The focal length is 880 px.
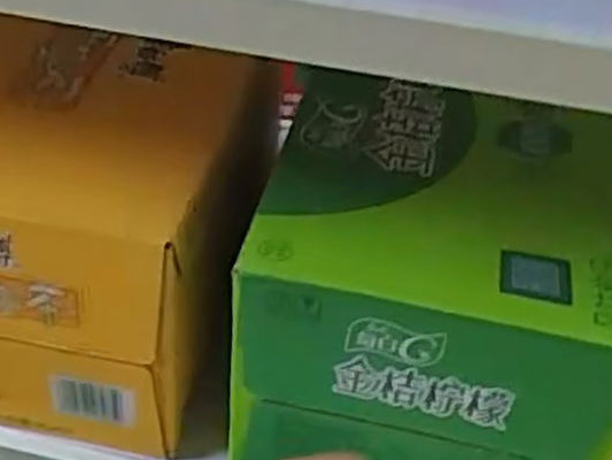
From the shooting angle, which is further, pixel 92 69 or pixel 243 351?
pixel 92 69

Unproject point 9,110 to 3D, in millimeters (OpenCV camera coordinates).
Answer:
(-212, -85, 628)

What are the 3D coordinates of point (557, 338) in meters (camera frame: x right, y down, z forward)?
(0.138, 0.060, 0.490)

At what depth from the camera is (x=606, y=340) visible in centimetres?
48.7

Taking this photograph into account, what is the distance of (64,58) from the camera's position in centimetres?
68.1

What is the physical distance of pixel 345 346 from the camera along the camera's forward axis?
521 millimetres

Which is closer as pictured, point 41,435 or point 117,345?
point 117,345

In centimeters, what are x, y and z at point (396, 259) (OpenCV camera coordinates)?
(5.3, 1.8, 52.3)

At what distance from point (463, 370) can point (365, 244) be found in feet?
0.309

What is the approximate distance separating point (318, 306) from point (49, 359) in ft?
0.661

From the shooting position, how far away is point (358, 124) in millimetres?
637

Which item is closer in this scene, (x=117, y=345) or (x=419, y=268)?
(x=419, y=268)

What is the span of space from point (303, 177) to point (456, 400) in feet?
0.567

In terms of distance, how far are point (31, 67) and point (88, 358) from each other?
246 mm

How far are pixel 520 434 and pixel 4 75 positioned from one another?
459 mm

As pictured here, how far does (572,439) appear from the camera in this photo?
0.530 meters

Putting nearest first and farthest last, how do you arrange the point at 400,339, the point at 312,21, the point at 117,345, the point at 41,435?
the point at 312,21, the point at 400,339, the point at 117,345, the point at 41,435

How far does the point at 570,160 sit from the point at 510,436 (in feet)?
0.643

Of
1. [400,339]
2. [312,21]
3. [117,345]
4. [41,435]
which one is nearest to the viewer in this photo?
[312,21]

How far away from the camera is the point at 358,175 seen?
0.592 m

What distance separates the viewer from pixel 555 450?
53.8 cm

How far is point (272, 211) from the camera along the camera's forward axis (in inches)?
21.80

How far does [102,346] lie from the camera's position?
571 mm
